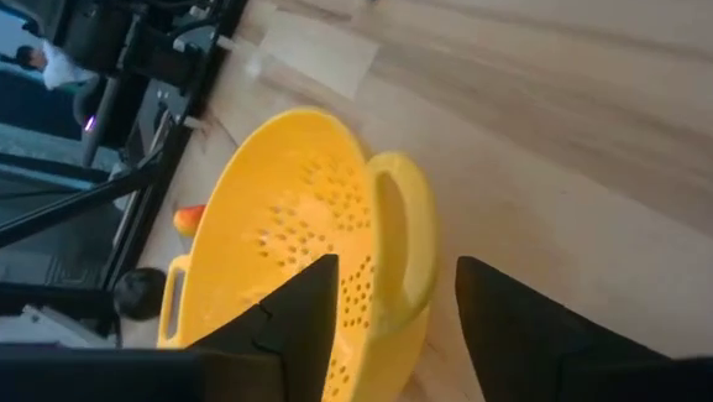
- Depth reading at the spot at column 384, row 312? Answer in mm.
= 106
- What distance separates the spot at column 543, row 92 from the camera? Answer in mm.
= 168
- Let me know the depth of the spot at column 594, row 202. Answer in mm.
= 142
- Distance from the spot at column 543, row 92 to the spot at column 384, row 312? Answer in mm.
= 122
- What's the distance from my viewpoint to the spot at column 497, row 191? Answer in mm.
= 173
- How far from the camera would you say the spot at column 704, row 189 is? Answer in mm.
= 119
- Depth to the spot at column 177, row 41, please. Answer in mm.
= 502
